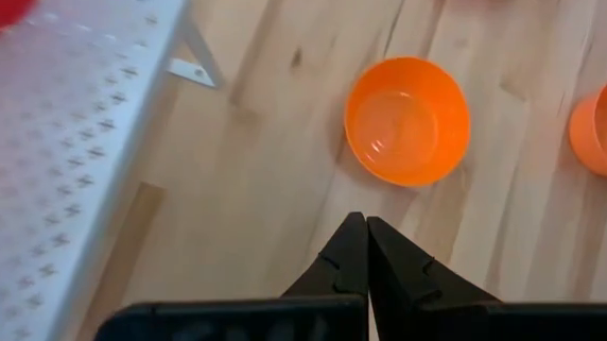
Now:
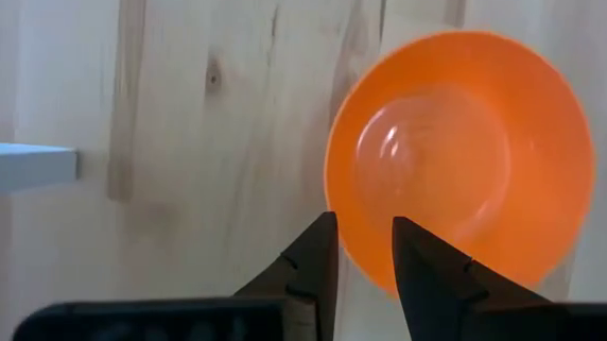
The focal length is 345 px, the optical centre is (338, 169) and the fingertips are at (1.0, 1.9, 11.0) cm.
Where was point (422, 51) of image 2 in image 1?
[397, 65]
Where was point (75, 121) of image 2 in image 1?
[224, 61]
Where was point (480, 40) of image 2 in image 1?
[427, 67]
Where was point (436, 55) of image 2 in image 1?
[405, 70]
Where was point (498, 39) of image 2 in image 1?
[437, 69]
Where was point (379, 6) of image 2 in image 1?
[387, 41]
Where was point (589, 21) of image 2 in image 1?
[489, 79]
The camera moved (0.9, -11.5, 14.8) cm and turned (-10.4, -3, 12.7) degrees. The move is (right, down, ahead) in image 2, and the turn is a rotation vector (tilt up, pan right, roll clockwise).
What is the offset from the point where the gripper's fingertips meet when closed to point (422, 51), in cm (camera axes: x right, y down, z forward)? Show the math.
Same point in image 1: (397, 65)
Lens distortion: small
With the camera's turn undone = (397, 65) rotated by (10.4, 3, -12.7) degrees = (387, -23)
Shift in y = -23 - 51 = -74 px
Pixels from centre = -23 - 169 = -192 px
Depth = (focal length * move down - pixels from centre * move ahead) / shift = (345 * (-11.5) - (-192) * 14.8) / (-74) = (-3967.5 - (-2841.6)) / (-74) = -1125.9 / (-74) = 15.2 cm
Right of the camera = (x - centre x) * depth / focal length = (422 - 338) * 15.2 / 345 = 3.7 cm
Down from the camera = (y - centre y) * depth / focal length = (51 - 169) * 15.2 / 345 = -5.2 cm
Offset = (right, down, depth) - fingertips = (3.7, -5.2, 15.2) - (1.0, 1.9, 11.0) = (2.7, -7.1, 4.2) cm
Is that point where the fingertips would close? no
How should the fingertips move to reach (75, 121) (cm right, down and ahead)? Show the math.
Same point in image 1: (224, 61)
Lens distortion: small
With the camera's turn undone = (224, 61) rotated by (10.4, 3, -12.7) degrees = (207, 19)
Shift in x = 207 - 75 = 132 px
Pixels from centre = 207 - 338 = -131 px
Depth = (focal length * move right - pixels from centre * move ahead) / shift = (345 * 0.9 - (-131) * 14.8) / 132 = (310.5 - (-1938.8)) / 132 = 2249.3 / 132 = 17.0 cm
Right of the camera = (x - centre x) * depth / focal length = (75 - 338) * 17.0 / 345 = -13.0 cm
Down from the camera = (y - centre y) * depth / focal length = (121 - 169) * 17.0 / 345 = -2.4 cm
Offset = (right, down, depth) - fingertips = (-13.0, -2.4, 17.0) - (1.0, 1.9, 11.0) = (-14.0, -4.3, 6.0) cm
Is that point where the fingertips would close? no
